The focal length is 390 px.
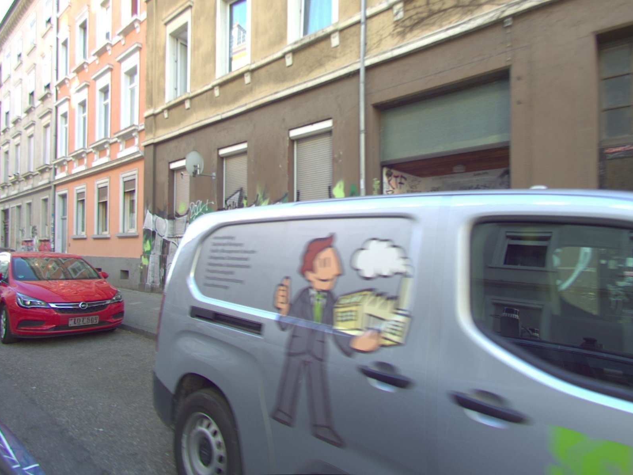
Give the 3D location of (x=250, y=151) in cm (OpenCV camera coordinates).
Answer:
(-148, -187, 882)

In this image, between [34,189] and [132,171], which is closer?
[132,171]

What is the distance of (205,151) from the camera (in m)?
10.0

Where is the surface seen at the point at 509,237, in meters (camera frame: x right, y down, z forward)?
(0.67, 0.00, 1.38)

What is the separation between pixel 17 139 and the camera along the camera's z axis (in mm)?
22457

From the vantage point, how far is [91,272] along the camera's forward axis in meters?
7.66

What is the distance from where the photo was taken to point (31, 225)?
66.3 feet

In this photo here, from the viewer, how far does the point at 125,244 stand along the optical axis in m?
12.9

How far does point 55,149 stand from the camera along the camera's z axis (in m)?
17.8

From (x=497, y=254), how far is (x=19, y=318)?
6.98 meters

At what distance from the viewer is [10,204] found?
23261 millimetres

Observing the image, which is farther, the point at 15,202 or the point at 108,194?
the point at 15,202

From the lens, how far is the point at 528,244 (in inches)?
49.4

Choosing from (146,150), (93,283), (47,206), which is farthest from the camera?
(47,206)

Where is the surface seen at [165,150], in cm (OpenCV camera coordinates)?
(-436, -245, 1137)

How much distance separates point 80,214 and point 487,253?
18107 millimetres

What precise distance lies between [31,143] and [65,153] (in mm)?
5352

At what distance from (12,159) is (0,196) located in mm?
3597

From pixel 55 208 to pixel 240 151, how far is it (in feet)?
42.8

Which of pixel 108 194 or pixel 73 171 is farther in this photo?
pixel 73 171

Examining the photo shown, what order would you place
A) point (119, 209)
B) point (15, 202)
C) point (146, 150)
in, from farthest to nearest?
point (15, 202) > point (119, 209) > point (146, 150)

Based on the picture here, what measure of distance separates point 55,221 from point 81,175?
12.8 feet

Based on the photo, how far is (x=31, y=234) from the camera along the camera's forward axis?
69.0 ft
